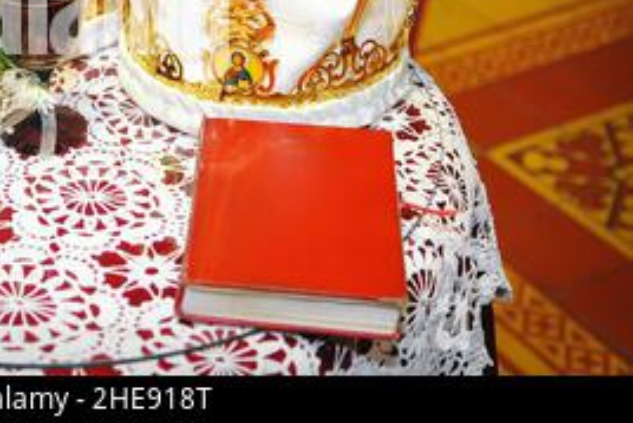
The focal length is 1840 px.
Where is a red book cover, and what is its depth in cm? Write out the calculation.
Location: (296, 218)
Edge pixels: (197, 183), (402, 254)
Apparent size = sqrt((402 - 197)**2 + (254 - 183)**2) = 217 px
True size ~ 14.1 cm
Depth = focal length * true size / apparent size = 1840 * 14.1 / 217 = 119.6 cm
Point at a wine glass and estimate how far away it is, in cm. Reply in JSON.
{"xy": [41, 38], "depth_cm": 124.5}
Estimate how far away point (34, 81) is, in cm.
127.1
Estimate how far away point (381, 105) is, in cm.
131.7
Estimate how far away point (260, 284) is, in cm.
113.1
